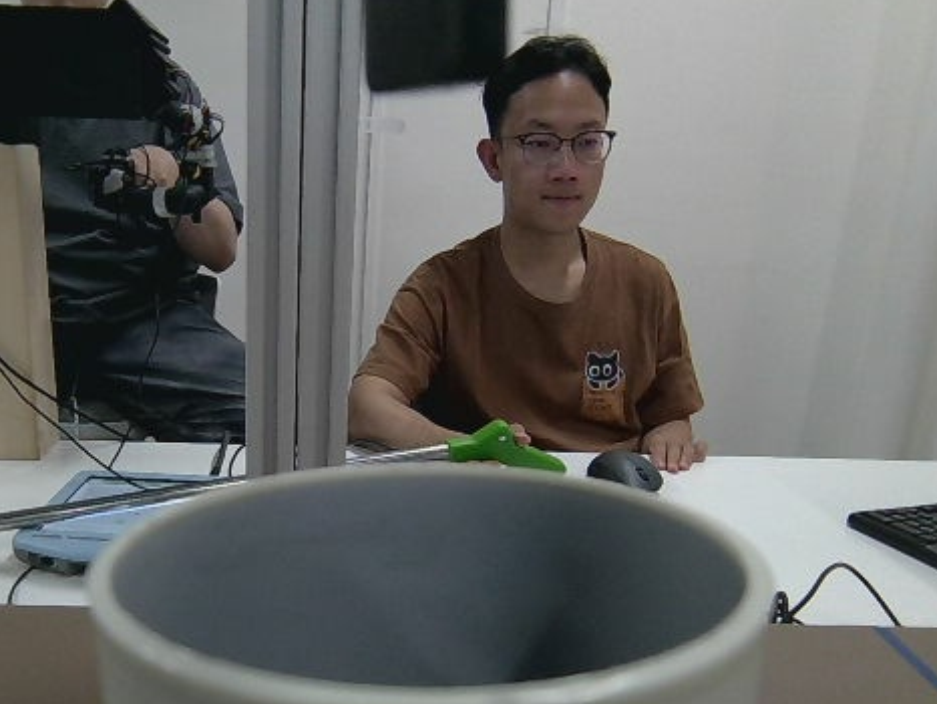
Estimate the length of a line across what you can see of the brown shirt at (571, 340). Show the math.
Actual span ~ 51.0 cm
Edges: (378, 332), (685, 345)
Apparent span = sqrt((685 - 378)**2 + (345 - 332)**2) = 307 px
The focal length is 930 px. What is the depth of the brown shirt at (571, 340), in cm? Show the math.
Depth = focal length * actual span / apparent span = 930 * 51.0 / 307 = 154.5 cm
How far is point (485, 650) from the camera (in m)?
0.154
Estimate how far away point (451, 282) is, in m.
1.449
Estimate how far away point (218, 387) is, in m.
1.401
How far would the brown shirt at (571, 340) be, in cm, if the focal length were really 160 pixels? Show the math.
Depth = focal length * actual span / apparent span = 160 * 51.0 / 307 = 26.6 cm
